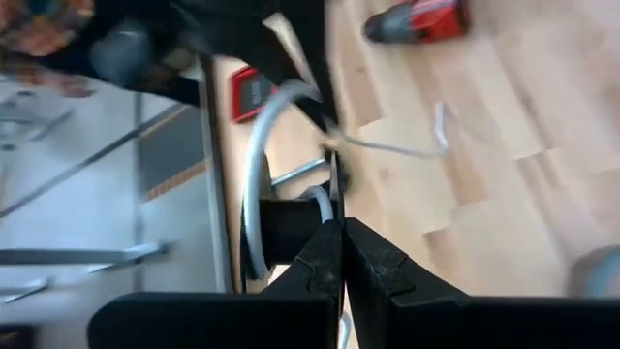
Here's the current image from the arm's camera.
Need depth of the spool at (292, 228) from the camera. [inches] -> 4.5 in.
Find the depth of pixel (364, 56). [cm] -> 51.4 cm.
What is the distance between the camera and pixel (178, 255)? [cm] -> 186.5 cm.
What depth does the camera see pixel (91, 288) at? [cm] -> 220.7 cm.
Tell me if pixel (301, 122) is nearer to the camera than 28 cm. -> No.
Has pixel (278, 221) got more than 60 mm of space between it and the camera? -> Yes.
